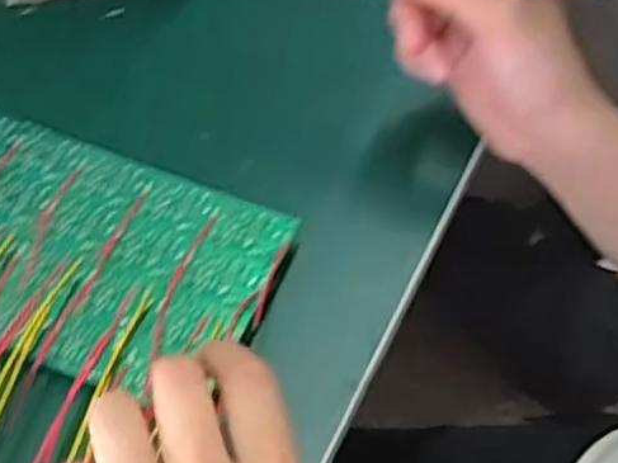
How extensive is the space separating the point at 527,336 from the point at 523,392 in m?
0.077

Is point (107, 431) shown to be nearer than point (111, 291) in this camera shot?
Yes

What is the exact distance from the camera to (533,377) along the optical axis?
3.599ft

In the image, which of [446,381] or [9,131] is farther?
[446,381]

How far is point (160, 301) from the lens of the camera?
0.372 metres

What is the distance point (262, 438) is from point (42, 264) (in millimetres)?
167

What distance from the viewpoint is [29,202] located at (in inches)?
15.68

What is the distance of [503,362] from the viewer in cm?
108.7

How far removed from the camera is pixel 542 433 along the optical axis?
1.832 feet

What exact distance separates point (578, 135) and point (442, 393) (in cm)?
76.6

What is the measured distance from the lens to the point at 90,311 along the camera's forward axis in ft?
1.207

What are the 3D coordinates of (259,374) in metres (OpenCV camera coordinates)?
(-0.016, 0.045, 0.275)

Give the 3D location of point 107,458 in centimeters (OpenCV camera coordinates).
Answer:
(-5.8, 6.5, 25.3)

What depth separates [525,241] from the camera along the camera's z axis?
101.3cm

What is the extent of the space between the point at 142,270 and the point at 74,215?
46mm

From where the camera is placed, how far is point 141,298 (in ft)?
1.222

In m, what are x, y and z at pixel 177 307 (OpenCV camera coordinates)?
(-0.056, 0.032, 0.371)

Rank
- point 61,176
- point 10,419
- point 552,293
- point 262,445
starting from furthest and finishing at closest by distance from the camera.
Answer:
1. point 552,293
2. point 61,176
3. point 10,419
4. point 262,445

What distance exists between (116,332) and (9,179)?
99mm

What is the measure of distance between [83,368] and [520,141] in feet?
0.697

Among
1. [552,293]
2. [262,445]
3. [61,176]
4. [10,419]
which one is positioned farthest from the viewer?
[552,293]

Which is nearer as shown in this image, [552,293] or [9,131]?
[9,131]

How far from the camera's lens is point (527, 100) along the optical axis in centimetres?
36.8
